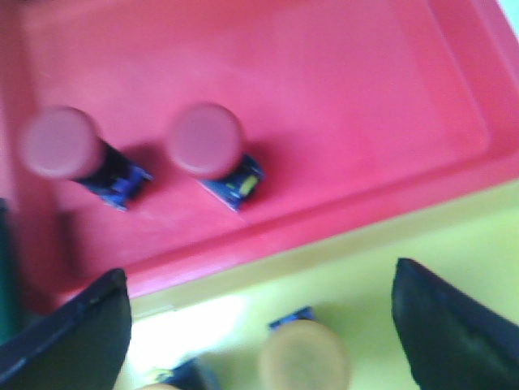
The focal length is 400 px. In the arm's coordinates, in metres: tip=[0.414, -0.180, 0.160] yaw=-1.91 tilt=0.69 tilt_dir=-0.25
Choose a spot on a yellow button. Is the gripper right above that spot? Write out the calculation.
Yellow button: at (303, 357)
Spot straight below the gripper: (282, 308)
Offset right in the picture ≈ 0.010 m
Offset up in the picture ≈ -0.021 m
Picture right, in the arm's axes = (cos(yaw), sin(yaw)) = (cos(-1.91), sin(-1.91)) = (-0.333, -0.943)
Picture up, in the arm's axes = (-sin(yaw), cos(yaw)) = (0.943, -0.333)
Move = offset right × picture right + offset up × picture up = 0.010 × (-0.333, -0.943) + (-0.021) × (0.943, -0.333) = (-0.023, -0.002) m
New position = tip + move = (0.414, -0.180) + (-0.023, -0.002) = (0.391, -0.182) m
Length of the move = √((-0.023)² + (-0.002)²) = 0.023 m
Lined up (within 0.02 m)? 0.023 ≥ 0.02, so no
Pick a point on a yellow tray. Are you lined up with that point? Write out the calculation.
Yellow tray: at (215, 317)
Spot straight below the gripper: (282, 308)
Offset right in the picture ≈ -0.041 m
Offset up in the picture ≈ -0.004 m
Picture right, in the arm's axes = (cos(yaw), sin(yaw)) = (cos(-1.91), sin(-1.91)) = (-0.333, -0.943)
Picture up, in the arm's axes = (-sin(yaw), cos(yaw)) = (0.943, -0.333)
Move = offset right × picture right + offset up × picture up = -0.041 × (-0.333, -0.943) + (-0.004) × (0.943, -0.333) = (0.010, 0.040) m
New position = tip + move = (0.414, -0.180) + (0.010, 0.040) = (0.424, -0.140) m
Length of the move = √(0.010² + 0.040²) = 0.041 m
Lined up (within 0.02 m)? 0.041 ≥ 0.02, so no
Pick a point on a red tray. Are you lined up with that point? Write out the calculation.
Red tray: at (377, 107)
Spot straight below the gripper: (282, 308)
Offset right in the picture ≈ 0.068 m
Offset up in the picture ≈ 0.127 m
Picture right, in the arm's axes = (cos(yaw), sin(yaw)) = (cos(-1.91), sin(-1.91)) = (-0.333, -0.943)
Picture up, in the arm's axes = (-sin(yaw), cos(yaw)) = (0.943, -0.333)
Move = offset right × picture right + offset up × picture up = 0.068 × (-0.333, -0.943) + 0.127 × (0.943, -0.333) = (0.097, -0.106) m
New position = tip + move = (0.414, -0.180) + (0.097, -0.106) = (0.511, -0.286) m
Length of the move = √(0.097² + (-0.106)²) = 0.144 m
Lined up (within 0.02 m)? 0.144 ≥ 0.02, so no
